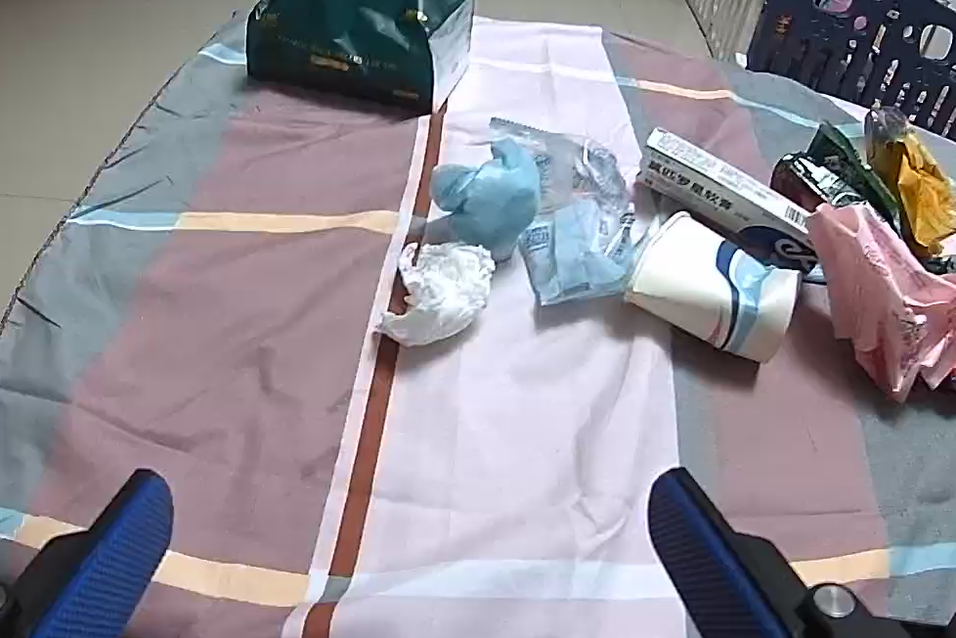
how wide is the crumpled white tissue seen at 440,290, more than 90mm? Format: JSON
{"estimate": false}

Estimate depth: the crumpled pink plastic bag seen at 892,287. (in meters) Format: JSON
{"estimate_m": 0.239}

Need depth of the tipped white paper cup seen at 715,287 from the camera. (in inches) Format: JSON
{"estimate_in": 10.6}

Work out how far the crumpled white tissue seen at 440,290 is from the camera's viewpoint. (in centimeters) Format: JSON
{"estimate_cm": 27.3}

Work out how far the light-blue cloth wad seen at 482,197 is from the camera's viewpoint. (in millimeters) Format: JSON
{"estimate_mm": 289}

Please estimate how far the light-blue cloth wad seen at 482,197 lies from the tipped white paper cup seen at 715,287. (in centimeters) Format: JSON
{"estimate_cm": 12.5}

